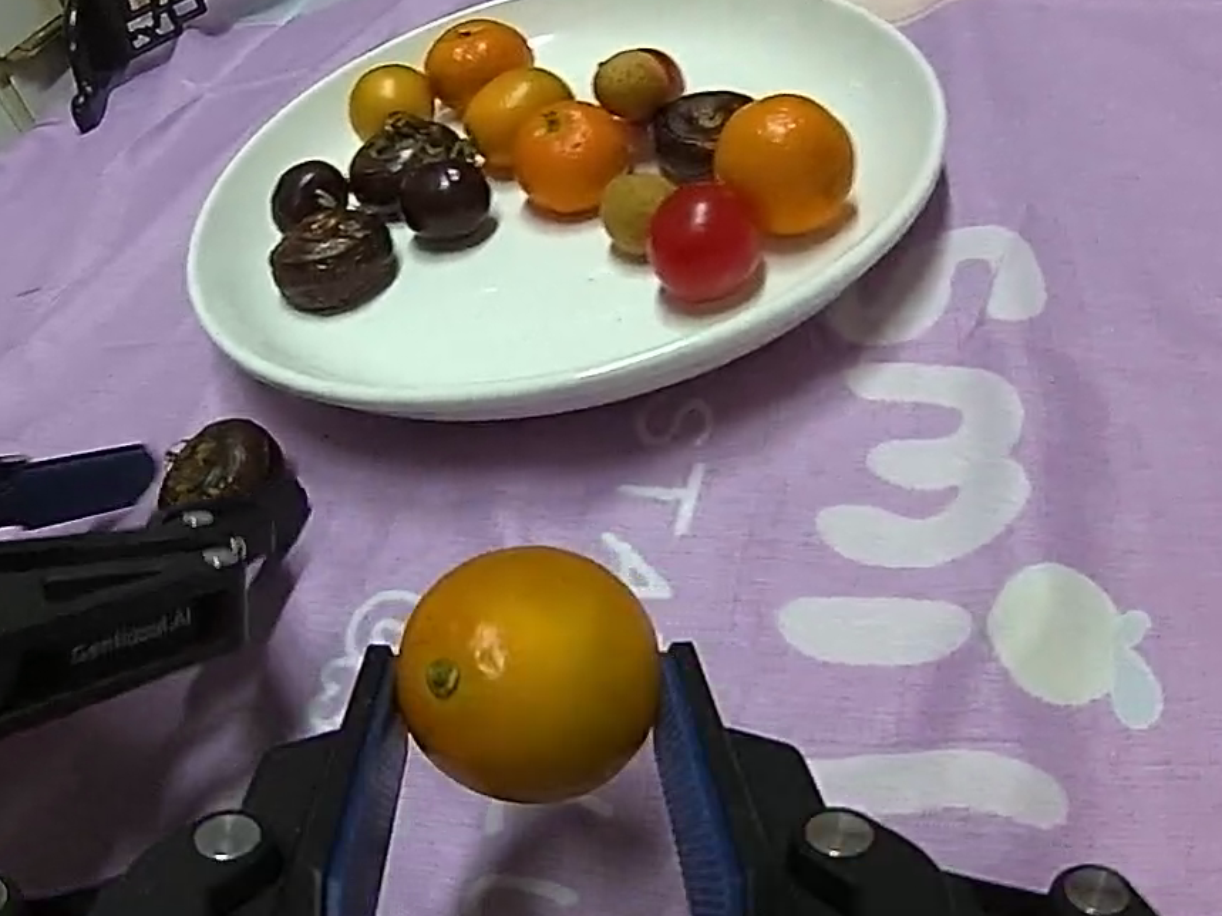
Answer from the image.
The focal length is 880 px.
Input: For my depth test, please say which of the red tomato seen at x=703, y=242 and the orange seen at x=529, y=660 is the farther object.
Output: the red tomato
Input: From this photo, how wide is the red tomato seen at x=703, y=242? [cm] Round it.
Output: 3 cm
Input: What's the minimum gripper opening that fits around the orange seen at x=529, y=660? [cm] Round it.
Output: 4 cm
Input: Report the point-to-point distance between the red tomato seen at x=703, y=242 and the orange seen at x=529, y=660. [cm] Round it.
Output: 14 cm
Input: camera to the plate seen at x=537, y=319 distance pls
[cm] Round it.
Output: 25 cm
